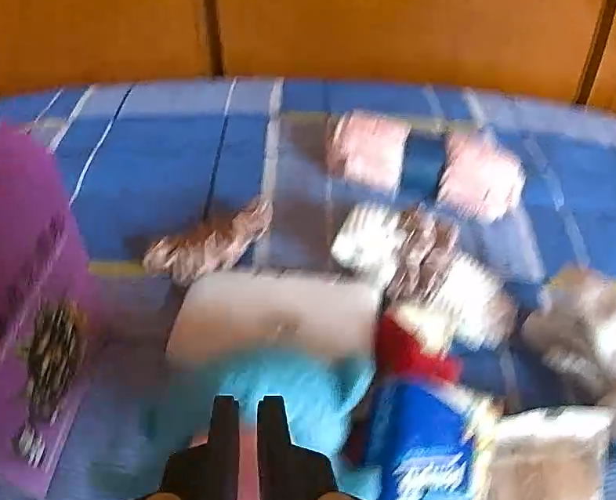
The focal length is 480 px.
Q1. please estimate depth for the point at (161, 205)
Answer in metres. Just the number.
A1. 0.267

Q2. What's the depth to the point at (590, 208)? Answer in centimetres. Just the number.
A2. 27.8

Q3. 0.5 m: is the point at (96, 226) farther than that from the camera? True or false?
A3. false

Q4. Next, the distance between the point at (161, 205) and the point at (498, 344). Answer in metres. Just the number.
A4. 0.197

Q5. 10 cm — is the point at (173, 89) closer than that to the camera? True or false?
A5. false

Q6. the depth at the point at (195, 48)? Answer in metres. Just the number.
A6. 0.428

